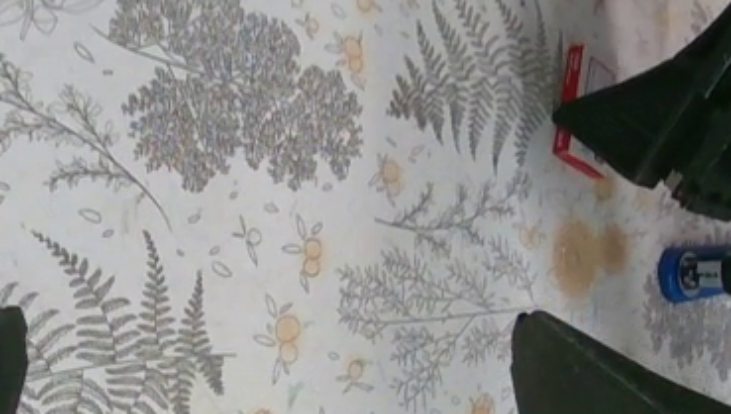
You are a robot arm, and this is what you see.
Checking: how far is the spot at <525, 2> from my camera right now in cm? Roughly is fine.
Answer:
roughly 49 centimeters
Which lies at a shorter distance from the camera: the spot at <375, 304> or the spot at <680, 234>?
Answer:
the spot at <375, 304>
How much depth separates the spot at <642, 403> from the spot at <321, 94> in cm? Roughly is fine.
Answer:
roughly 28 centimeters
